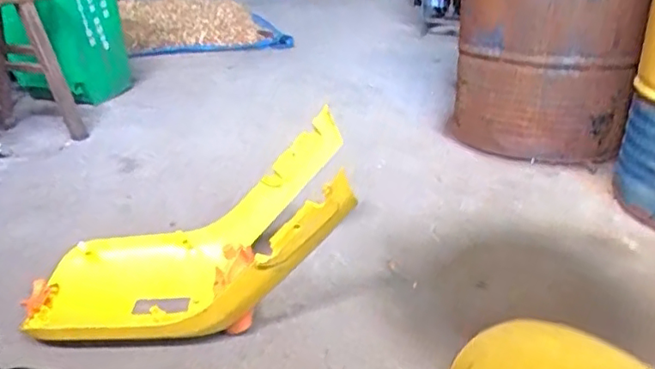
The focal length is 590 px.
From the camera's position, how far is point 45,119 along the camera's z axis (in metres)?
2.012

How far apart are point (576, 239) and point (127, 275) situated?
3.354ft

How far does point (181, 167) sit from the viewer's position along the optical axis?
2.083 meters

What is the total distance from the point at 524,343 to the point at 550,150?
60.39 inches

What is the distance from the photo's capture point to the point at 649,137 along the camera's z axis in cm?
145.8

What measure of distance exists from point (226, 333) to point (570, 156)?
1.253 meters

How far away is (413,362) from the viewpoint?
1036 millimetres

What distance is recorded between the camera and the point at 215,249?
1.259 metres

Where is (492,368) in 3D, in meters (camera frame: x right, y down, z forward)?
(0.124, 0.138, 0.439)

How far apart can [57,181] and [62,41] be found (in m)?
0.540

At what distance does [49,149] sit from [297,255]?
1.395m

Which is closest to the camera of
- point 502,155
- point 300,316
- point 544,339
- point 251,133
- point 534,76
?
point 544,339

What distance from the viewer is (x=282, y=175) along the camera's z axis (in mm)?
1241

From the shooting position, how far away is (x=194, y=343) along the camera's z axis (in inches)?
41.60

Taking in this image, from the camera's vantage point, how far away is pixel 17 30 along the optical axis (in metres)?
1.835

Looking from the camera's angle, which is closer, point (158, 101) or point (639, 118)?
point (639, 118)

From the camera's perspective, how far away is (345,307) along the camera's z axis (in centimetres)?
117.4

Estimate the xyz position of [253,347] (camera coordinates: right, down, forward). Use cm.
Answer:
(-13.1, 29.1, 105.5)

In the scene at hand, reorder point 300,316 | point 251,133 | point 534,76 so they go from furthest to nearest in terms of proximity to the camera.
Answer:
point 251,133 > point 534,76 > point 300,316

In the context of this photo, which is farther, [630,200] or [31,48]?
[31,48]

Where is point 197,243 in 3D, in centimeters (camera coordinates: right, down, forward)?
(-27.7, 12.6, 126.1)

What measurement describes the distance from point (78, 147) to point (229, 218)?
38.97 inches
